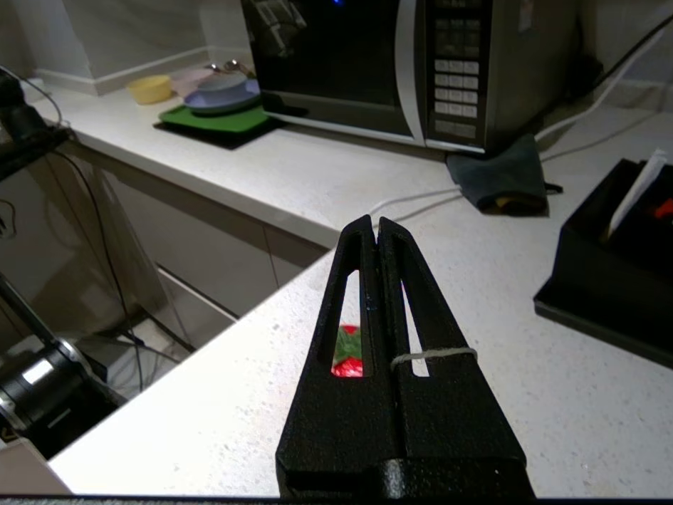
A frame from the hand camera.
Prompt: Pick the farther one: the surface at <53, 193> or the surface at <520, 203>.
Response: That would be the surface at <53, 193>.

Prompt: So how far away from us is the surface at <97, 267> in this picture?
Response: 159.9 cm, roughly.

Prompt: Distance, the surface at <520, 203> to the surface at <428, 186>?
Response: I get 13.6 cm.

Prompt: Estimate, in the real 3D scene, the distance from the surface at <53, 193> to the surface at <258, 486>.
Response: Roughly 139.1 cm in a straight line.

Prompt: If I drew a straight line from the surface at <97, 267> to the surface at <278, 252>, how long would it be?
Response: About 109.6 cm, straight-line.

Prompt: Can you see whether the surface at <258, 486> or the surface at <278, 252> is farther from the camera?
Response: The surface at <278, 252> is further away.

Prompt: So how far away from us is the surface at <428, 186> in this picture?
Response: It's about 66.9 cm away.

